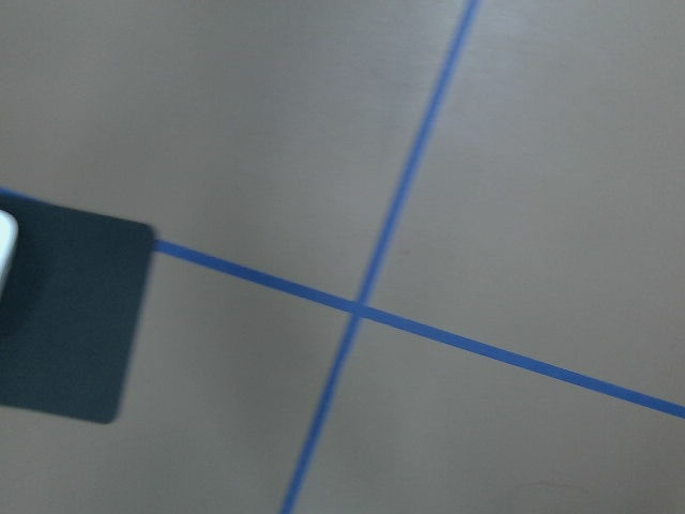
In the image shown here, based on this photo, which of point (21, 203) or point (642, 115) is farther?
point (642, 115)

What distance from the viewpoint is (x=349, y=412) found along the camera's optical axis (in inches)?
16.03

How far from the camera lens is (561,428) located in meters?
0.42

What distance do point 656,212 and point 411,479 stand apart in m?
0.31

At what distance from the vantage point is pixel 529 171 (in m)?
0.41

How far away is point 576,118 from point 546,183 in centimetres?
6.1

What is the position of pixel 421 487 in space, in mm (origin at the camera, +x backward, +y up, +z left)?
(-414, -195, -66)

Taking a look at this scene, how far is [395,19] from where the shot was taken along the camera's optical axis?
1.315 feet

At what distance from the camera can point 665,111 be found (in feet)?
1.38

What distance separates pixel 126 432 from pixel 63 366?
0.07 meters

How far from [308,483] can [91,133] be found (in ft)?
1.08

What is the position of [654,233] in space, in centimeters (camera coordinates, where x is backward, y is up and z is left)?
(-42.4, 1.8, -26.8)

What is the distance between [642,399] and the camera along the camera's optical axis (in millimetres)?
429

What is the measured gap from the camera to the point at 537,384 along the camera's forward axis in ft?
1.38

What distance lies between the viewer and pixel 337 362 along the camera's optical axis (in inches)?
15.97

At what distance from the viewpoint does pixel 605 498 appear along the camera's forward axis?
429 millimetres

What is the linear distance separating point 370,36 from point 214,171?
167mm

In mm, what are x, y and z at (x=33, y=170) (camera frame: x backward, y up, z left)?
(-383, 66, 240)

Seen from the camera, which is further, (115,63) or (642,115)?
(642,115)

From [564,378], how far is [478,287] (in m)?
0.11
